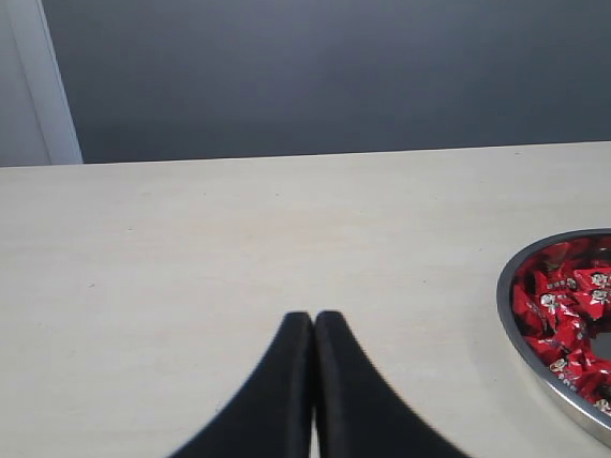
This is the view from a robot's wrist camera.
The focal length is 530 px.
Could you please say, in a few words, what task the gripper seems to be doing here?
Possibly picking up wrapped items
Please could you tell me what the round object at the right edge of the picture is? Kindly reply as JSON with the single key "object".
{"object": "round dark-rimmed container"}
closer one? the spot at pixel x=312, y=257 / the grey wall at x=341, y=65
The nearer one is the spot at pixel x=312, y=257.
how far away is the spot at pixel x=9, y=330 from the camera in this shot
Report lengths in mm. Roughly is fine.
422 millimetres from the camera.
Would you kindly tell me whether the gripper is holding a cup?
No, it isn't.
